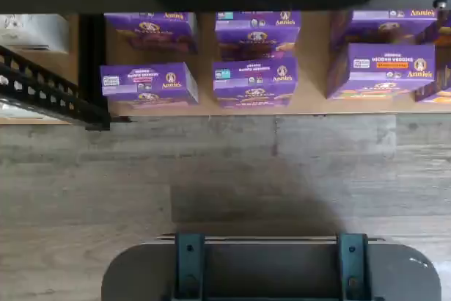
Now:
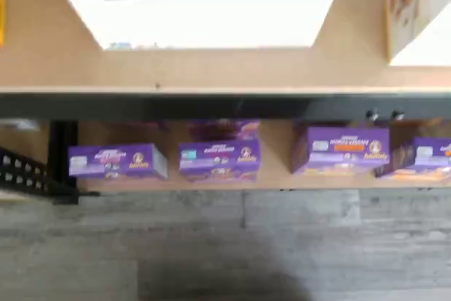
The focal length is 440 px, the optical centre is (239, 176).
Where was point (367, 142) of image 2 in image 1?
[412, 59]
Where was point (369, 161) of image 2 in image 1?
[413, 79]
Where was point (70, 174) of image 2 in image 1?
[104, 94]
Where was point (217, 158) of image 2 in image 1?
[251, 79]
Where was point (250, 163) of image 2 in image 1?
[286, 83]
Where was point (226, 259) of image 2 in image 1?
[258, 185]
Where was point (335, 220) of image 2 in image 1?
[369, 147]
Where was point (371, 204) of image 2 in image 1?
[408, 130]
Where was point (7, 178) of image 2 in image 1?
[42, 97]
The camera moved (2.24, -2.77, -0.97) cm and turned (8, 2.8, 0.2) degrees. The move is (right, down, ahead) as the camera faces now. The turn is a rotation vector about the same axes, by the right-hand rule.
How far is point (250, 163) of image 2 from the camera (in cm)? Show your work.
Same point in image 1: (286, 83)
Lens distortion: small
With the camera's turn undone = (286, 83) rotated by (-8, -2.8, -0.2) degrees = (263, 146)
Disparity in y = 146 - 163 = -17 px
Pixels from centre = 146 - 176 = -30 px
Depth = (focal length × move down - pixels from centre × move ahead) / disparity = (440 × (-2.77) - (-30) × (-0.97)) / (-17) = (-1218.8 - 29.1) / (-17) = -1247.9 / (-17) = 73.4 cm
